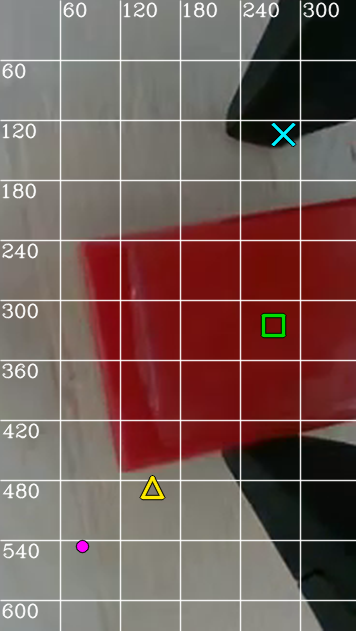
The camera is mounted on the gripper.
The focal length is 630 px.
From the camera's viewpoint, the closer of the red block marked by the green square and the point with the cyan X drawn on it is the red block marked by the green square.
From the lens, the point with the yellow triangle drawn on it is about 9.8 cm away.
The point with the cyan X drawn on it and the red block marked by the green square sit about 3.7 cm from each other.
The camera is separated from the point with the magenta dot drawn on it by 9.5 cm.
